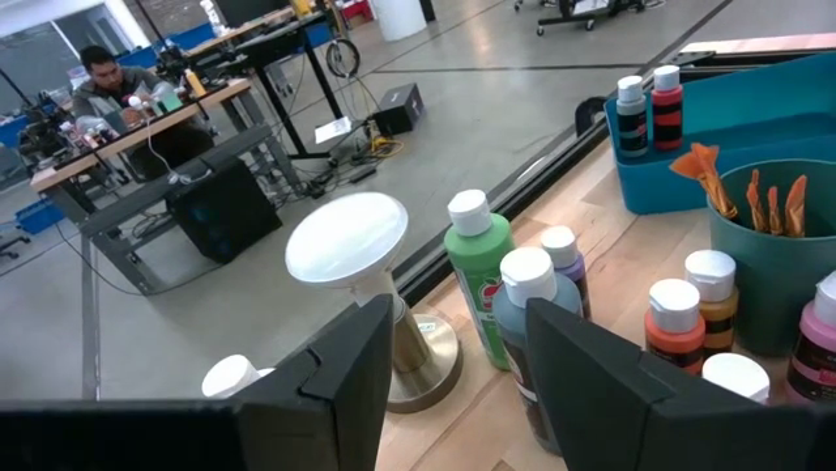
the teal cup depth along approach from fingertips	12.9 centimeters
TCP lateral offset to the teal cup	20.2 centimeters right
